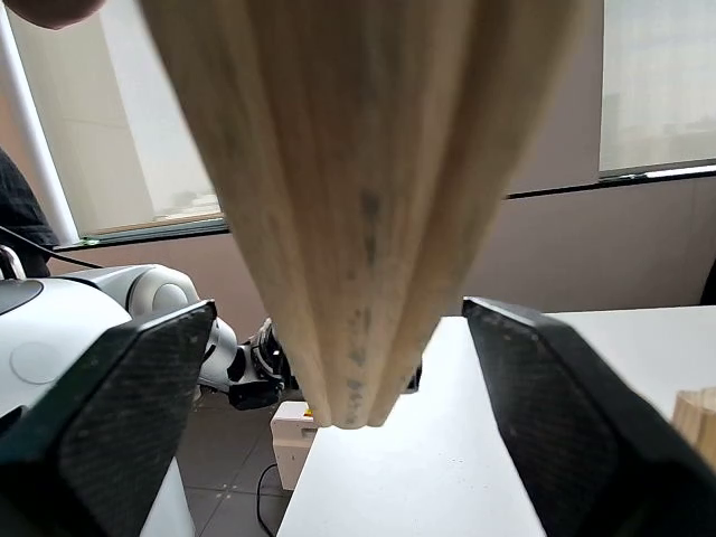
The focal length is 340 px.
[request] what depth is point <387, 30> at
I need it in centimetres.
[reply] 3.9
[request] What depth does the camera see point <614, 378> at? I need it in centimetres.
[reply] 5.8
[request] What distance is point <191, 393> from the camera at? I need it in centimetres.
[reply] 9.1
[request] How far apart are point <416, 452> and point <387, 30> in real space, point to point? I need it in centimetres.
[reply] 48.1
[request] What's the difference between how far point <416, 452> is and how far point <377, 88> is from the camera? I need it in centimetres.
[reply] 40.2
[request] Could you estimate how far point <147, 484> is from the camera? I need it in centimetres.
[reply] 7.1
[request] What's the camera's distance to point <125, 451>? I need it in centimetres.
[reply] 6.4
